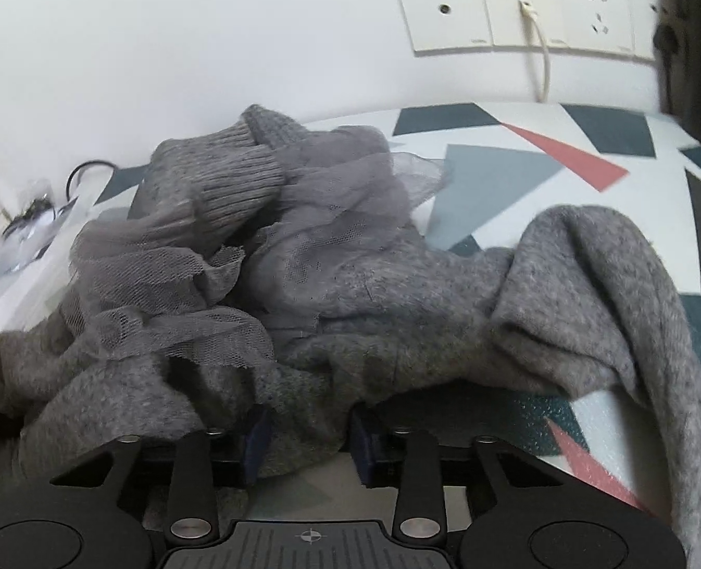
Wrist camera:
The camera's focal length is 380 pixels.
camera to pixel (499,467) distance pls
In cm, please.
It's roughly 7.3 cm from the lens.
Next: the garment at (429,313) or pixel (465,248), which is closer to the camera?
The garment at (429,313) is nearer.
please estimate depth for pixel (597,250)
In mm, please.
It's roughly 141 mm from the lens.
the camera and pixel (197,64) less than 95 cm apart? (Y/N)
Y
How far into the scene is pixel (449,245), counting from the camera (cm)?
Its depth is about 23.5 cm.
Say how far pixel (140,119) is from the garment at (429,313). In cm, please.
About 52.6 cm apart.
